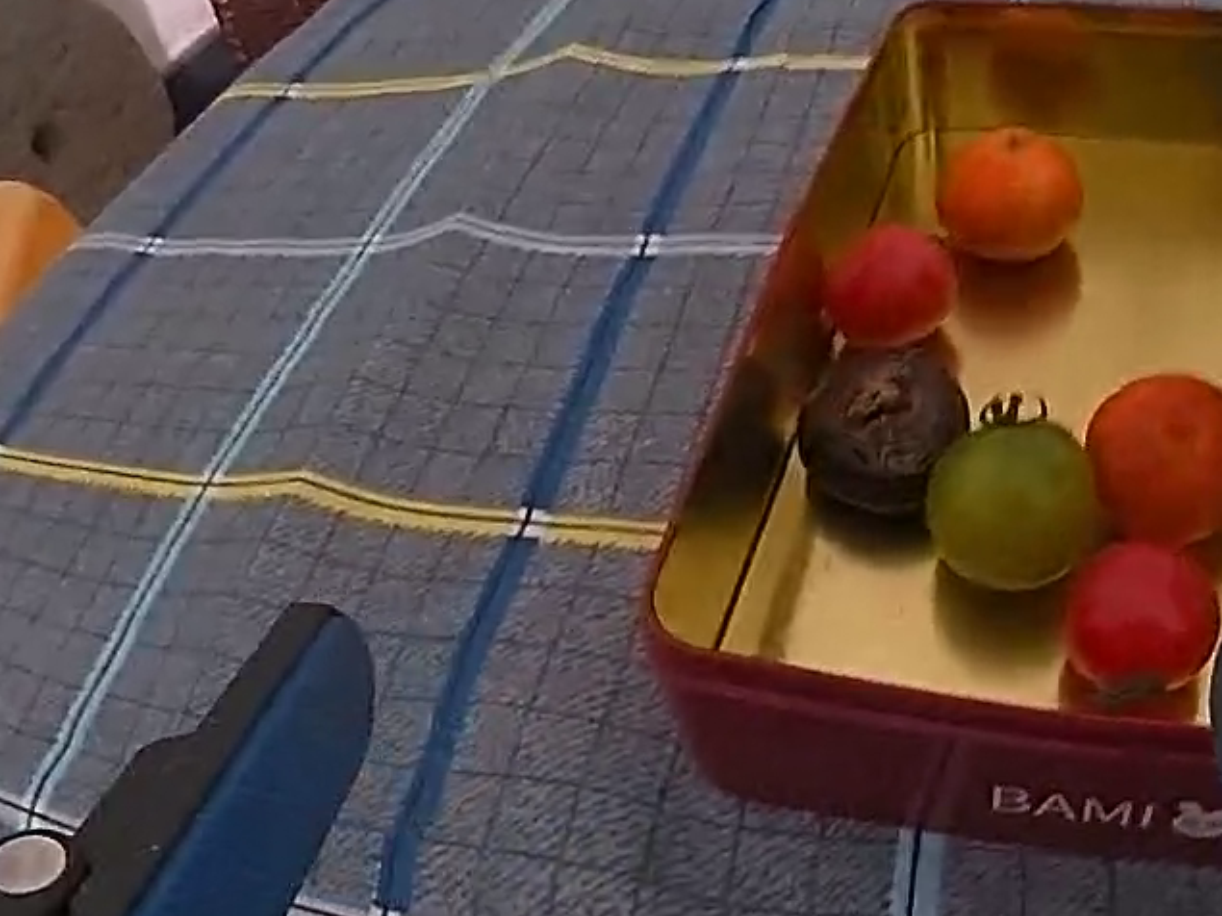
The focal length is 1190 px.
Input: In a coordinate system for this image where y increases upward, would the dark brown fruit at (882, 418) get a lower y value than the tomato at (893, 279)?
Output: yes
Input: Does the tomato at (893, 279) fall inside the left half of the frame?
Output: no
